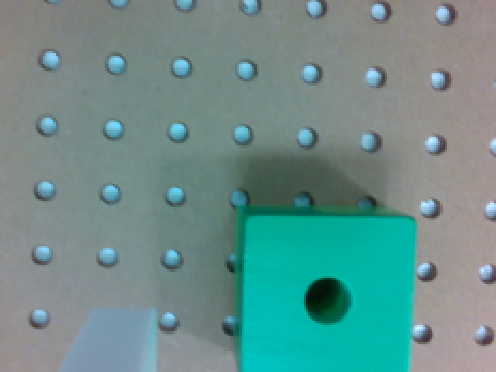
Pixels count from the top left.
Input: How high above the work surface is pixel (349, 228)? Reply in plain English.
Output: It's 3.2cm up.
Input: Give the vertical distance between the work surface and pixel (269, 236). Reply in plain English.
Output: It's 3.2cm up.
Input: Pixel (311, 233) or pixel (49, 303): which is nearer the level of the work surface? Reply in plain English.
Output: Pixel (49, 303) is lower.
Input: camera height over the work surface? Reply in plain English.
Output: The camera is at 25.6cm.
